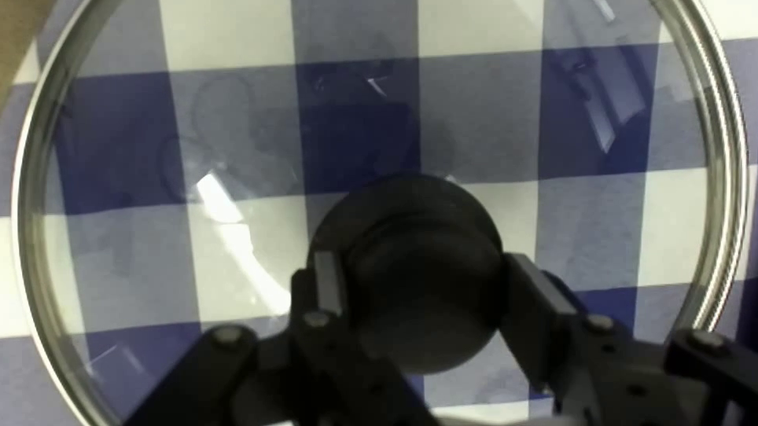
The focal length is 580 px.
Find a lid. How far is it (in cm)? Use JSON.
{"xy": [274, 72], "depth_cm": 18.5}
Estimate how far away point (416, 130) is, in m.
0.194
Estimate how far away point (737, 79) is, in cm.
19.7
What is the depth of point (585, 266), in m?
0.211
